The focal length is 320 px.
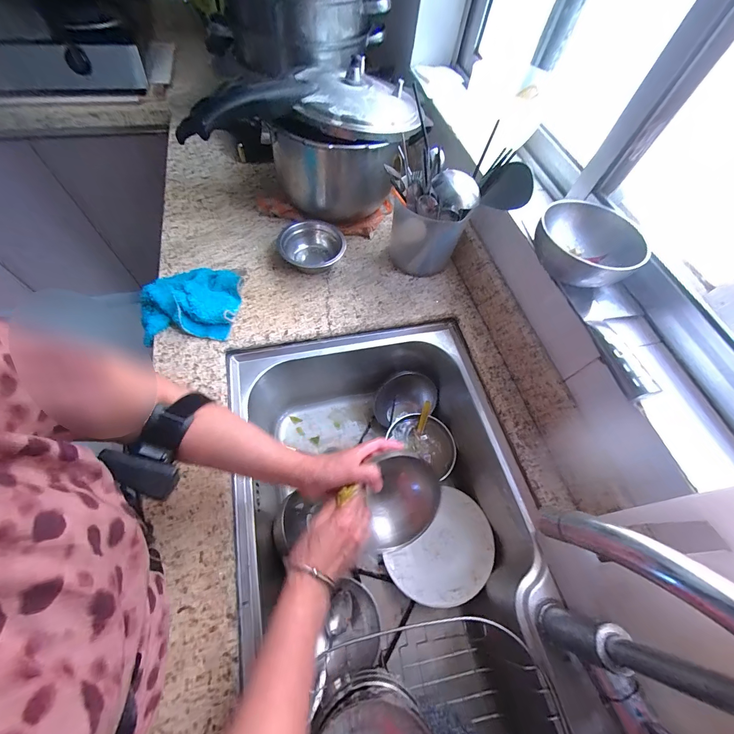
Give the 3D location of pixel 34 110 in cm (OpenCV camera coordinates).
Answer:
(-89.8, -69.2, 85.7)

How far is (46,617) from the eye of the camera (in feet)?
0.602

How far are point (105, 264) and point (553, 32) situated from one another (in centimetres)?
165.6

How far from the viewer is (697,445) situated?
1.166ft

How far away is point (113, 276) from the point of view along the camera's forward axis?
1.399 m

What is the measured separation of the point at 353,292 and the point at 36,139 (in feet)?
3.706

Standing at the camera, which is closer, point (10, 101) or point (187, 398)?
point (187, 398)

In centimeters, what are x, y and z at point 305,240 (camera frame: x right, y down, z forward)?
(-12.8, -26.3, 65.8)

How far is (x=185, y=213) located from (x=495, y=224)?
64.8cm

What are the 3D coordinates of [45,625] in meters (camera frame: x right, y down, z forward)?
(-0.185, 0.149, 0.183)

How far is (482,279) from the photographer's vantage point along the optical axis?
606 mm

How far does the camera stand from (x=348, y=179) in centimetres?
63.6

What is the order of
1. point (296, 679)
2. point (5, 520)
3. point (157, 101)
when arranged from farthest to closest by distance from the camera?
point (157, 101), point (296, 679), point (5, 520)

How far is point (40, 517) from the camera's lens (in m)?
0.187

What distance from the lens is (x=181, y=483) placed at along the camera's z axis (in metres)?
0.435

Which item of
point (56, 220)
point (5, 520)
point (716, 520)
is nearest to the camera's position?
point (5, 520)

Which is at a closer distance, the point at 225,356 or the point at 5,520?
the point at 5,520

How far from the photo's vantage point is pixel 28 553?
180 mm

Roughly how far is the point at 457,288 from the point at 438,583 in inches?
21.75

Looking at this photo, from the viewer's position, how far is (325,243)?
0.663 meters

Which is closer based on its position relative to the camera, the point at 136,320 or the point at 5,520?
the point at 5,520

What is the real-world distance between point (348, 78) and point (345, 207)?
20.9 cm

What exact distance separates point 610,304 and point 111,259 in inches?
67.98
